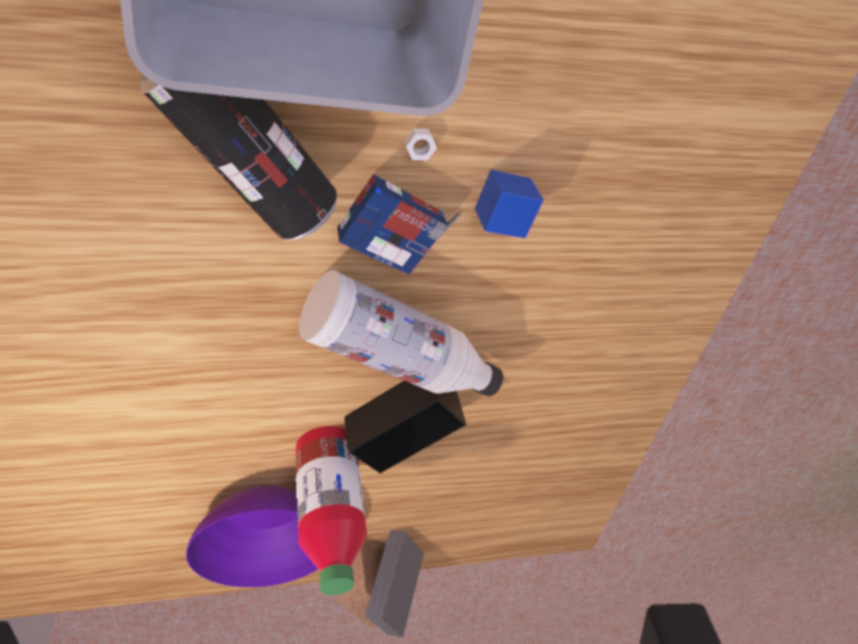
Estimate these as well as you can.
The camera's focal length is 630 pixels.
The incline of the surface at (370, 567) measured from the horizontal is 90°.
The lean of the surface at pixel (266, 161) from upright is 68°.
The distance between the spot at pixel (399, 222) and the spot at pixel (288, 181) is 0.098 meters.
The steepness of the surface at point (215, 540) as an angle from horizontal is 50°.
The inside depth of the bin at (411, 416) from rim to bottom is 0.043 meters.
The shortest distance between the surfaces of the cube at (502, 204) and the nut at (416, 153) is 0.051 meters.
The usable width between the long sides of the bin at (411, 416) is 0.049 meters.
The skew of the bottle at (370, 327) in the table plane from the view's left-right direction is 39°.
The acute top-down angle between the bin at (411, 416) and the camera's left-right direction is 33°.
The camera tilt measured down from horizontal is 47°.
